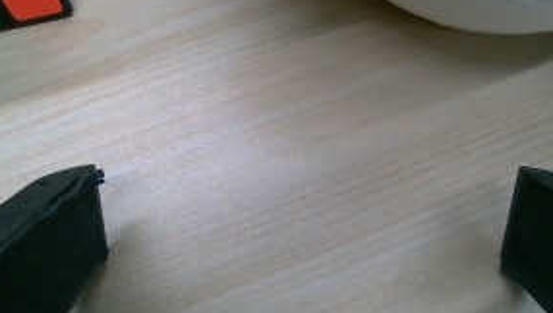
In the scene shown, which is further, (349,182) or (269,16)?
(269,16)

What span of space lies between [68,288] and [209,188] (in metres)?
0.041

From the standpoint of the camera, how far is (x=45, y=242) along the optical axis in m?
0.064

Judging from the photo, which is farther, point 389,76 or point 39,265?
point 389,76

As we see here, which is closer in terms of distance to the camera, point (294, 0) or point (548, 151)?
point (548, 151)

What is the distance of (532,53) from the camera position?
12.6 centimetres

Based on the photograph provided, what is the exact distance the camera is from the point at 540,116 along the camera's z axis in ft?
0.379

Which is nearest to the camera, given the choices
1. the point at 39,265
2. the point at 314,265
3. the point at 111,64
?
the point at 39,265

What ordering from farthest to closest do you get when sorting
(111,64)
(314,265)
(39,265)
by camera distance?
(111,64), (314,265), (39,265)

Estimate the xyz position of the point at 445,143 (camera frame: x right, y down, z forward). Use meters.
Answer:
(0.044, -0.003, 0.111)

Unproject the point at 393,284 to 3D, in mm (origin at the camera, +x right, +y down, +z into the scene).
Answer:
(26, 29, 94)

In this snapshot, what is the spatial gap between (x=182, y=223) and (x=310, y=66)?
5.7cm

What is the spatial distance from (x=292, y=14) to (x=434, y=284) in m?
0.087

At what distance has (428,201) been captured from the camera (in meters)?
0.103

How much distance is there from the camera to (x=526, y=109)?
117 millimetres

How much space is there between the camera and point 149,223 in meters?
0.099

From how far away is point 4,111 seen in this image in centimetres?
11.3

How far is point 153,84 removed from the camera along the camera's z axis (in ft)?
0.387

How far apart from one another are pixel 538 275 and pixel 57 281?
0.282 ft

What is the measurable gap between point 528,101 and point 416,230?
5.3 cm

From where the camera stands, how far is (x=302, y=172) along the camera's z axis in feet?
0.349

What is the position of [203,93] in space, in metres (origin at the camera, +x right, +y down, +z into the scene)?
(-0.020, -0.017, 0.117)

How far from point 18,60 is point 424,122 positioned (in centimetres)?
11.7
